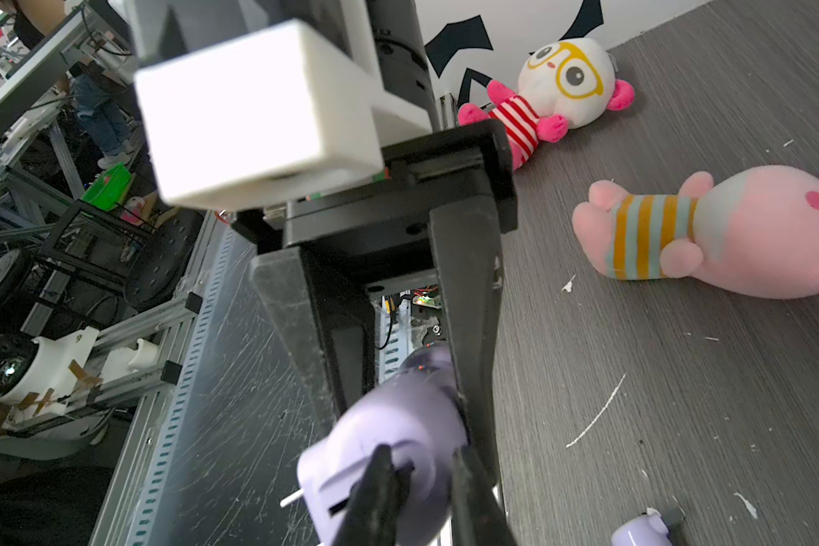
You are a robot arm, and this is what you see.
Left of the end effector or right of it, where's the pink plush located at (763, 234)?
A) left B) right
B

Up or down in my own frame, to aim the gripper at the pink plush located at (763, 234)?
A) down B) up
A

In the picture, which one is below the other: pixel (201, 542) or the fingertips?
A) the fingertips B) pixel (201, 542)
B

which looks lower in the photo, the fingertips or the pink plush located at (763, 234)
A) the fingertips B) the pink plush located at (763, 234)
A

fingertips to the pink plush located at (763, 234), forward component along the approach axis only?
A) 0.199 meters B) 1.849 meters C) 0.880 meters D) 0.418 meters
A

